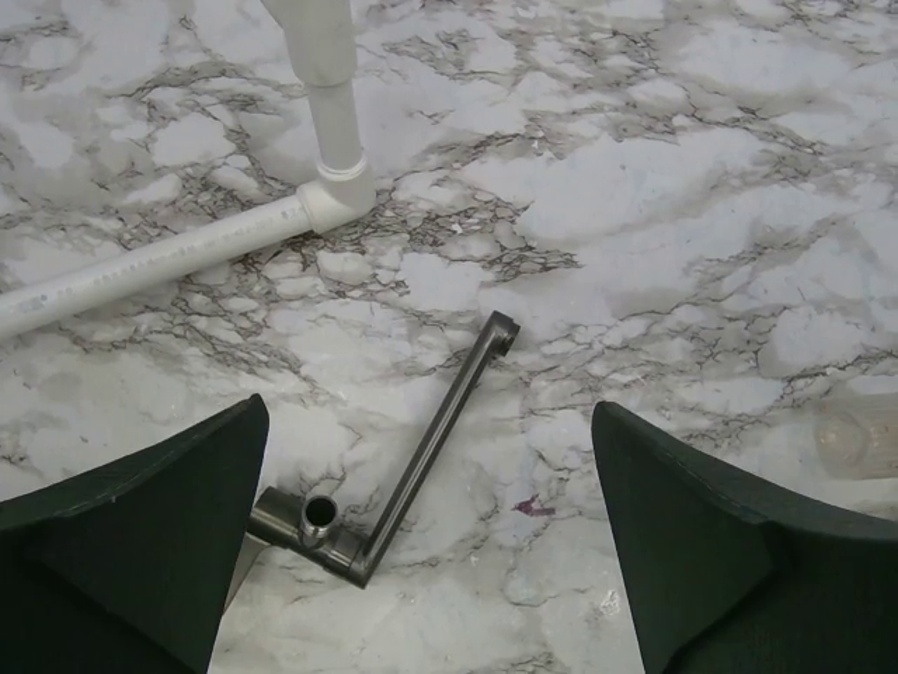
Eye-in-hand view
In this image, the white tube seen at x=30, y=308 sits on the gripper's left.
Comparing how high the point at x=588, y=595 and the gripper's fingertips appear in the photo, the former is lower.
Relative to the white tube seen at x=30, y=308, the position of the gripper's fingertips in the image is lower.
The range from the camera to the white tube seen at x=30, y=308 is 32.5 centimeters.
